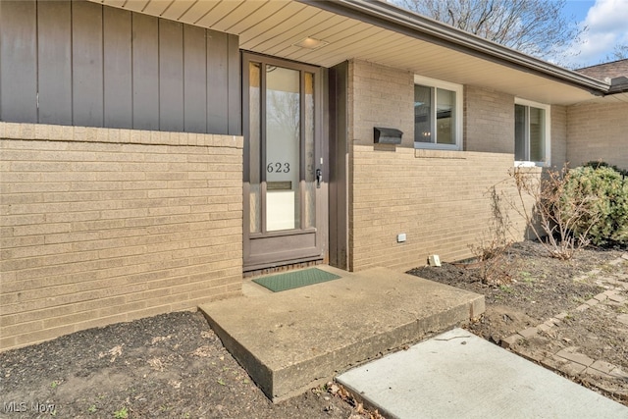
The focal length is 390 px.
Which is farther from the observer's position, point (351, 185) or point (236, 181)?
point (351, 185)

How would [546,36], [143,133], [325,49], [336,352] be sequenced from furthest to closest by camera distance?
[546,36] → [325,49] → [143,133] → [336,352]

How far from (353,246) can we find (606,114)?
6.77 meters

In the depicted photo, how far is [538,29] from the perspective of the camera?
1703cm

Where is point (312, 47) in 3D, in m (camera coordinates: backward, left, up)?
(-4.14, 0.02, 1.71)

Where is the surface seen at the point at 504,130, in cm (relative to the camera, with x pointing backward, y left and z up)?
(-669, -326, 134)

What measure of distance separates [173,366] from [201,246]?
3.83ft

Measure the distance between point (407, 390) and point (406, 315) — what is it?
811 mm

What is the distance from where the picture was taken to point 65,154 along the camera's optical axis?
9.41ft

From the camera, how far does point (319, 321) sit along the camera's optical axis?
3.05 meters

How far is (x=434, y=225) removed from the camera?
5.54 metres

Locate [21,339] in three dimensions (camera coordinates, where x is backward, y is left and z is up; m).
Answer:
(-2.73, 2.05, -0.90)

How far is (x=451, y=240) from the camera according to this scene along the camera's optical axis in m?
5.80

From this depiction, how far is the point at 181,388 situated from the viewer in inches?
92.7

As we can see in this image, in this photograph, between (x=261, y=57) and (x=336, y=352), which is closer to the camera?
(x=336, y=352)

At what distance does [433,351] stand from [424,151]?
308 cm

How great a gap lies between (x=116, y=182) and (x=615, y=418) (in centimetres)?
364

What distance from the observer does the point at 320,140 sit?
4.83 metres

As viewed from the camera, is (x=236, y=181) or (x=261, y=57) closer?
(x=236, y=181)

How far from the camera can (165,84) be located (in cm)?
342

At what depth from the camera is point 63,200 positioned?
9.44 feet

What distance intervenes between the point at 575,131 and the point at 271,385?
28.9 ft

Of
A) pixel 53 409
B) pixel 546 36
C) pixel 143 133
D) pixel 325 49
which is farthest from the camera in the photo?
pixel 546 36
